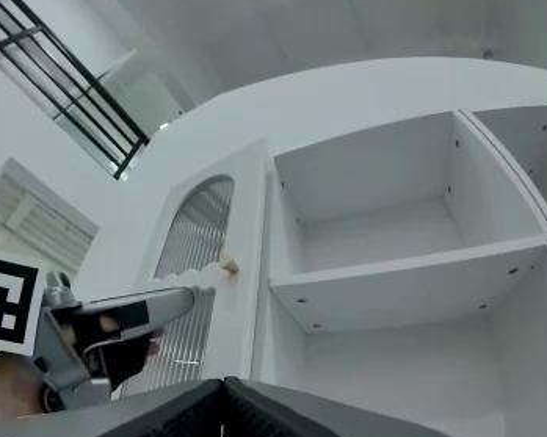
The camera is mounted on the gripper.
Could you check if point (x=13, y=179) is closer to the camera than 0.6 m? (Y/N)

N

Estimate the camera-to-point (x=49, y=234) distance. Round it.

1.7 m

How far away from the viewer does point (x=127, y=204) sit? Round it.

1.5 m

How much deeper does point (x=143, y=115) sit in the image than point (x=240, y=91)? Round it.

1.5 m

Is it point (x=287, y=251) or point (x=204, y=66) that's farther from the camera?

point (x=204, y=66)

